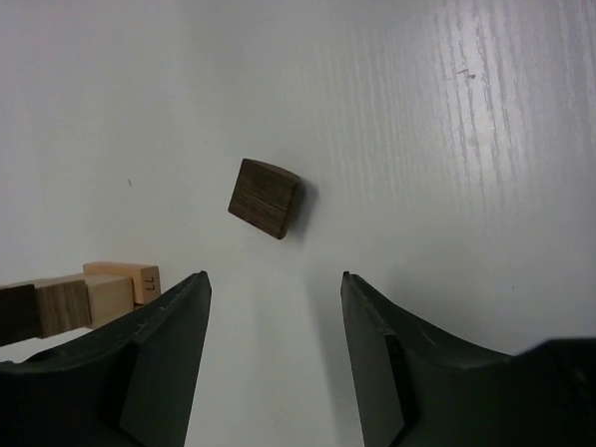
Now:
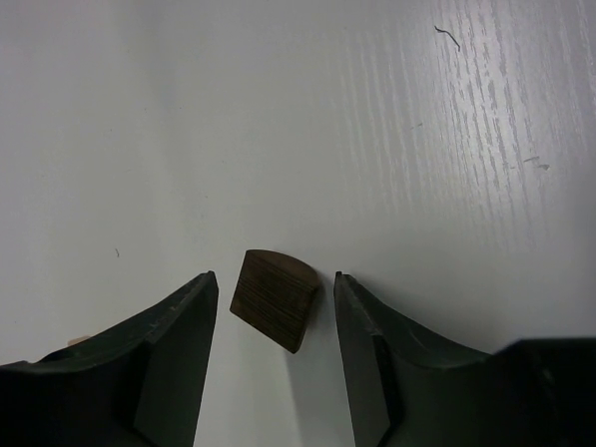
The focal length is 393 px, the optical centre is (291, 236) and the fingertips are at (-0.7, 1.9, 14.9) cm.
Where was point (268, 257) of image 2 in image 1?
[261, 164]
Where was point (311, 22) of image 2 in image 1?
out of view
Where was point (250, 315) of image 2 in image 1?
[244, 212]
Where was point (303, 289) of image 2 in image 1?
[288, 185]
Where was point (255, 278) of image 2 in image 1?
[249, 180]
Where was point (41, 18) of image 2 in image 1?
out of view
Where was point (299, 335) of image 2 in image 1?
[284, 224]
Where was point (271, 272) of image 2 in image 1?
[262, 174]
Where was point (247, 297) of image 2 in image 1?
[242, 197]
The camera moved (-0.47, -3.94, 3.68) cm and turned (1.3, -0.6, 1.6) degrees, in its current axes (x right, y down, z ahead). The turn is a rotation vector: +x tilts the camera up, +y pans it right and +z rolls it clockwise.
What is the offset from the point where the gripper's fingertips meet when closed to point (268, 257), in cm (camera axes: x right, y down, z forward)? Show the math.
Match in image 1: (261, 164)
Lens distortion: small
Without the rotation = (261, 164) rotated by (-1.3, 0.6, -1.6) degrees = (263, 174)
Shift in y = 174 − 257 = -83 px
Pixels from centre = 174 − 236 = -62 px
Depth = (focal length × move down − pixels from centre × move ahead) / shift = (393 × (-3.94) − (-62) × 3.68) / (-83) = (-1548.42 − (-228.16)) / (-83) = -1320.26 / (-83) = 15.9 cm
Right of the camera = (x − centre x) × depth / focal length = (268 − 291) × 15.9 / 393 = -0.9 cm
Down from the camera = (y − centre y) × depth / focal length = (257 − 236) × 15.9 / 393 = 0.8 cm
Offset = (right, down, depth) − fingertips = (-0.9, 0.8, 15.9) − (-0.7, 1.9, 14.9) = (-0.2, -1.1, 1.0) cm
If I closed now, would that point be between the fingertips? maybe
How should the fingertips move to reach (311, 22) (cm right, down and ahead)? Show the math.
Match in image 1: out of view, so can't triangulate
Estimated depth ≈ 15.2 cm
Right of the camera = (x − centre x) × depth / focal length = (311 − 291) × 15.2 / 393 = 0.8 cm
Down from the camera = (y − centre y) × depth / focal length = (22 − 236) × 15.2 / 393 = -8.3 cm
Offset = (right, down, depth) − fingertips = (0.8, -8.3, 15.2) − (-0.7, 1.9, 14.9) = (1.5, -10.2, 0.3) cm
If I closed now, would that point be between the fingertips? no
